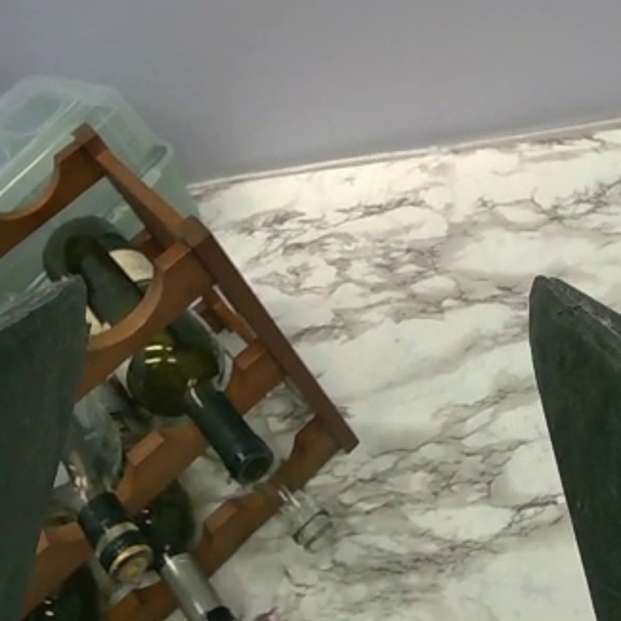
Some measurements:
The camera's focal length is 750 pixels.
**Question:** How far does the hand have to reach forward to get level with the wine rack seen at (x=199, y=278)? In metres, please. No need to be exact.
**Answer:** 0.18 m

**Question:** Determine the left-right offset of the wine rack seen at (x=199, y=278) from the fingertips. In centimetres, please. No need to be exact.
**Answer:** left: 8 cm

